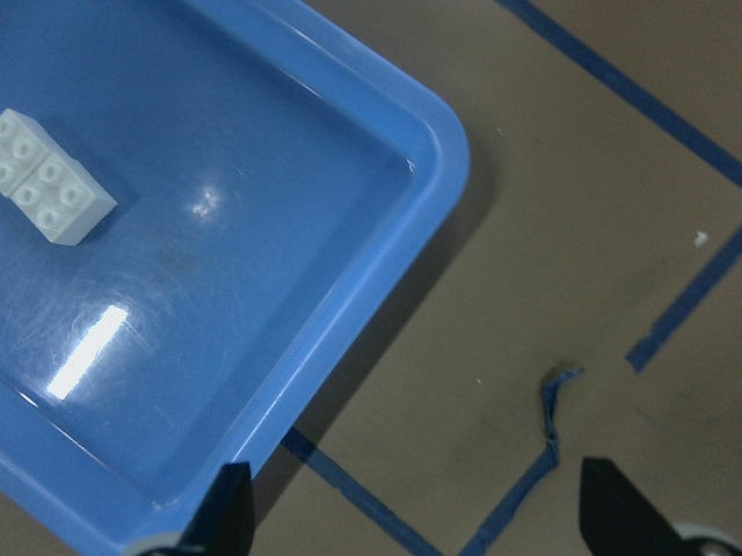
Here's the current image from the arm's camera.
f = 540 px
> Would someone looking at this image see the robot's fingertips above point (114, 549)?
Yes
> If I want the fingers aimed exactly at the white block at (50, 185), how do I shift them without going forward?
Left by 16.9 centimetres, then up by 9.4 centimetres
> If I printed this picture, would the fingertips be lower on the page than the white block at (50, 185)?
Yes
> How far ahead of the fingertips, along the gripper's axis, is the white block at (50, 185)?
10.8 centimetres
